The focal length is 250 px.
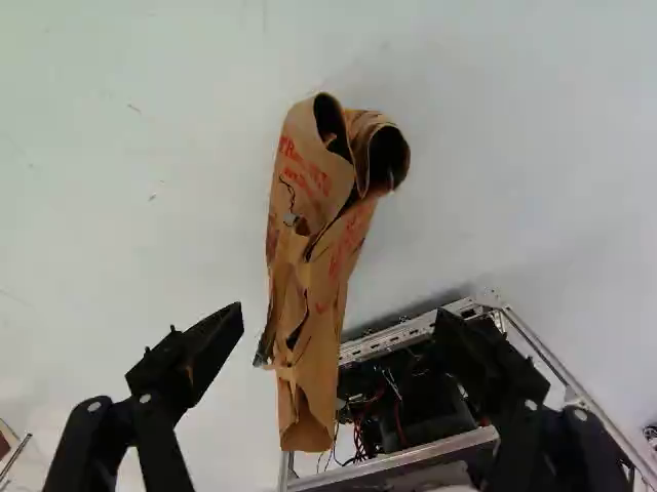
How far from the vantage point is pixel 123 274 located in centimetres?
52.3

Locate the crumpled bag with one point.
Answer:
(308, 246)

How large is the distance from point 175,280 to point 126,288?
4.47 inches

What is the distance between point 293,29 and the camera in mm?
339

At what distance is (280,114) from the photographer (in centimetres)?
39.2

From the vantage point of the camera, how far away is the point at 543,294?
2.103ft

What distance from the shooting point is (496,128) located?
42.5cm

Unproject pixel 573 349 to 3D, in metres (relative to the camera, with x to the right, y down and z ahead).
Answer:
(0.768, 0.305, 0.774)

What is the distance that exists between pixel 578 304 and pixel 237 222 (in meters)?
0.92

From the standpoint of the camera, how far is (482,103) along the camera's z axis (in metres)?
0.40

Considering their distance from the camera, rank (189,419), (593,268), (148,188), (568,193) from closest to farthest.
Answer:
(148,188), (568,193), (593,268), (189,419)

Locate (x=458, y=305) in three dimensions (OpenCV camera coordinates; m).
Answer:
(0.283, 0.118, 0.571)

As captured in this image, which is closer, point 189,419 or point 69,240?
point 69,240

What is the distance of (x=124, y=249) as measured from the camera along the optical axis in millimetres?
493

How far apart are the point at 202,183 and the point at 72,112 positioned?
0.21 m

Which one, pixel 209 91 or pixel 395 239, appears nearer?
pixel 209 91

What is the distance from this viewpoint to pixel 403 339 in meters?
0.58

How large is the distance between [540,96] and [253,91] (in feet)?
1.55
